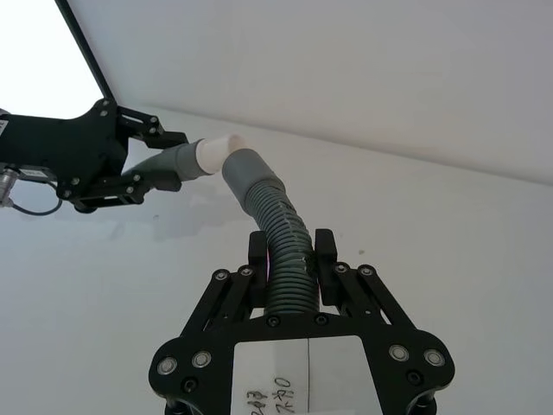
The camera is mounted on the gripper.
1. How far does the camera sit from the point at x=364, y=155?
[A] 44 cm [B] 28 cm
[A]
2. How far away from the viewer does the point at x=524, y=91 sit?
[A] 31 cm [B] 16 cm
[A]
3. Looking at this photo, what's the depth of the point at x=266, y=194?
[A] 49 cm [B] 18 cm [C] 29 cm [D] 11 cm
[B]
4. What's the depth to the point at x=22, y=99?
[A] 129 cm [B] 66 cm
[B]
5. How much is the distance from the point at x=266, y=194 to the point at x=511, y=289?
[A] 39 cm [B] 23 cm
[B]
